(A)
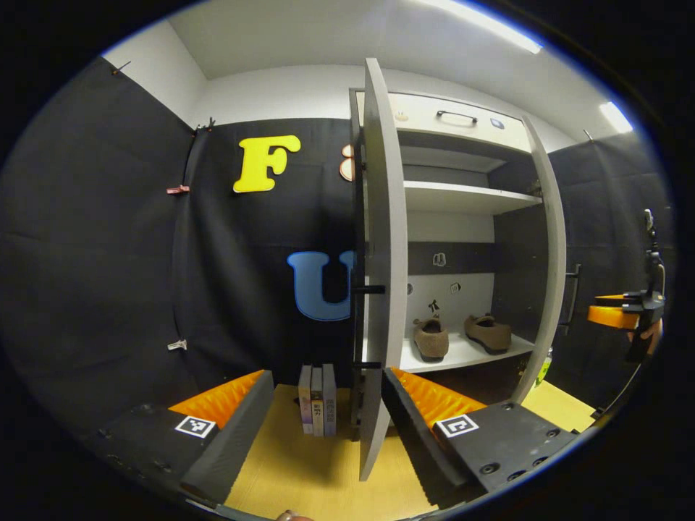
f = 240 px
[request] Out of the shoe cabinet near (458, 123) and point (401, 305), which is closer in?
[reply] Point (401, 305)
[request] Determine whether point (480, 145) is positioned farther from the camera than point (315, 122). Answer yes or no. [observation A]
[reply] No
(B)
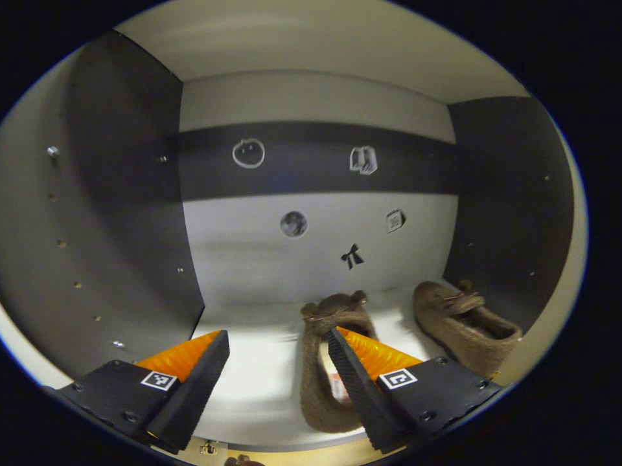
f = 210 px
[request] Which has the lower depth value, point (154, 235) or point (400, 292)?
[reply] Point (154, 235)
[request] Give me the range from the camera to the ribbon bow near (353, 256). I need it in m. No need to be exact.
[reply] Approx. 0.34m
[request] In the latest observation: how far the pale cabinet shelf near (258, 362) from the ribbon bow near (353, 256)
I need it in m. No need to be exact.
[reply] Approx. 0.23m
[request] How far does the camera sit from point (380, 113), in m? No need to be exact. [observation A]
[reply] Approx. 0.20m
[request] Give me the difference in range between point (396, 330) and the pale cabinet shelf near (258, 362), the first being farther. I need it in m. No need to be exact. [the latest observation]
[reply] Approx. 0.06m
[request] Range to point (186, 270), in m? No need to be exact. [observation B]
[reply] Approx. 0.25m
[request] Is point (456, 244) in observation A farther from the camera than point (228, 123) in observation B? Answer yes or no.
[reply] Yes
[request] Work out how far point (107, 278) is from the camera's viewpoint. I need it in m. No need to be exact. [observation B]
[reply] Approx. 0.09m
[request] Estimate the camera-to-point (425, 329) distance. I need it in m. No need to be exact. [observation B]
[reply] Approx. 0.24m
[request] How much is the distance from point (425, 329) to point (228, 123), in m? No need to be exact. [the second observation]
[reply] Approx. 0.44m
